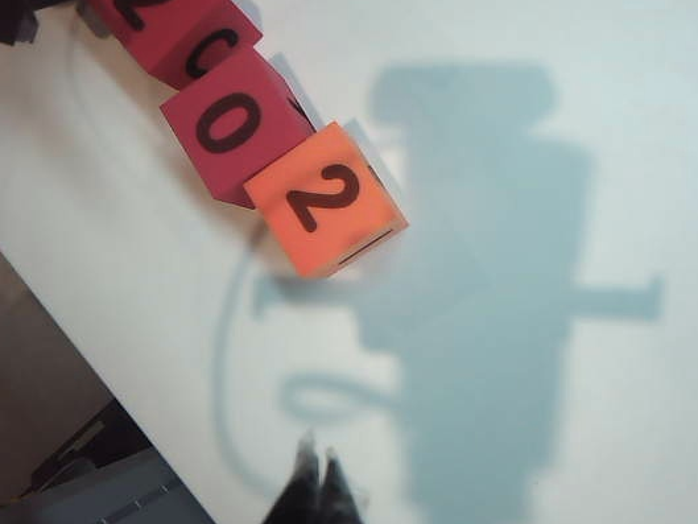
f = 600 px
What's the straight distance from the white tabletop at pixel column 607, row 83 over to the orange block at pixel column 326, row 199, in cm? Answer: about 14.9 centimeters
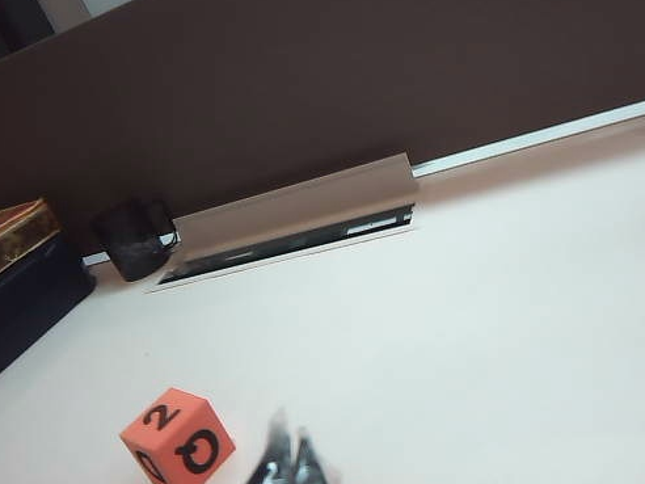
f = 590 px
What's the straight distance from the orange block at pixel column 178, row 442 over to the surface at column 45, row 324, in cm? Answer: about 50.4 centimeters
